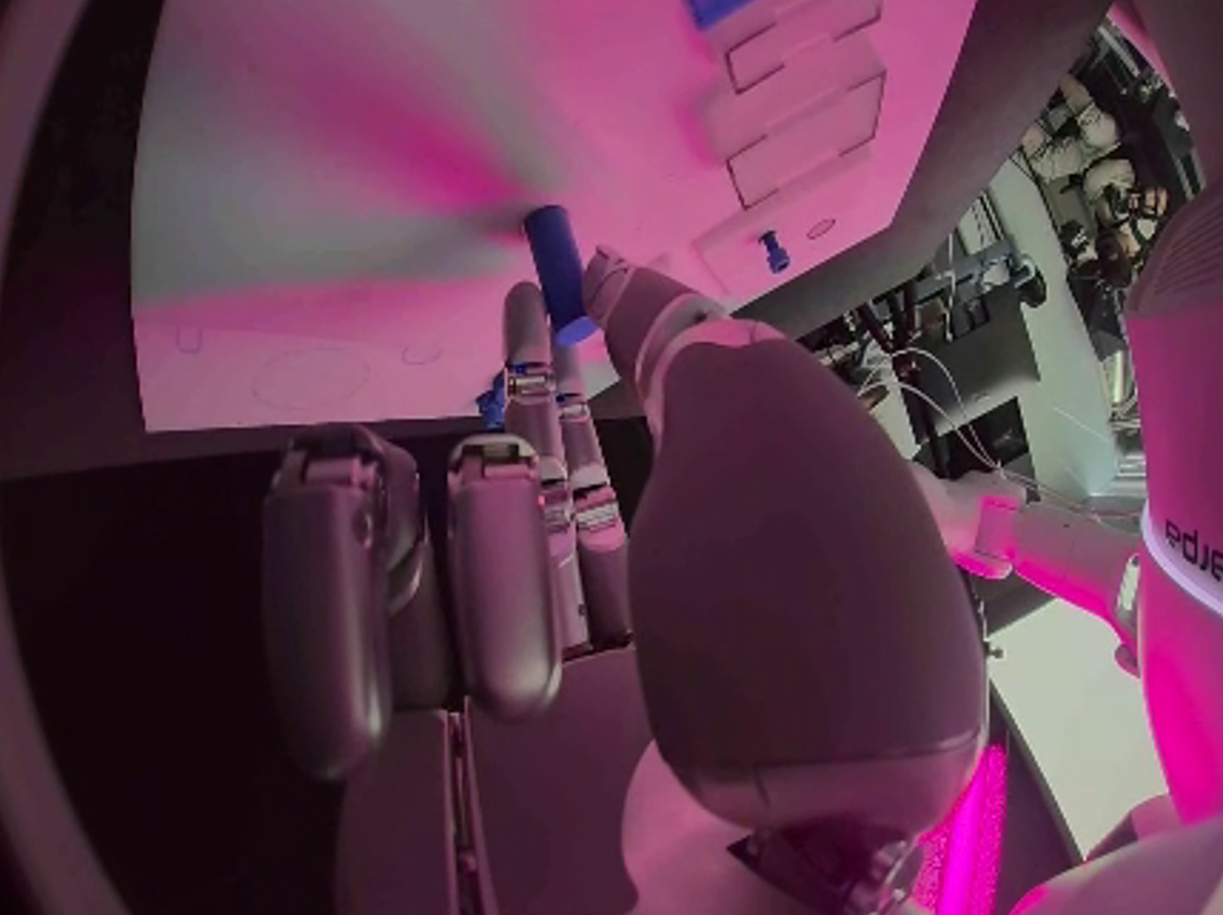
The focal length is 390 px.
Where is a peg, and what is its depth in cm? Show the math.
Position in the image: (554, 266)
Endpoints: (543, 210), (577, 334)
Size in pixels = √((577 − 543)² + (334 − 210)²) = 129 px
Physical size ≈ 4.3 cm
Depth = focal length × physical size ÷ size in pixels = 390 × 4.3 ÷ 129 = 13.0 cm
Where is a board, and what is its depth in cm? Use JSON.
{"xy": [357, 112], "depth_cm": 6.8}
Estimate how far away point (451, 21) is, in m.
0.063
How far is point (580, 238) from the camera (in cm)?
16.5
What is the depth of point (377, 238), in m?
0.108
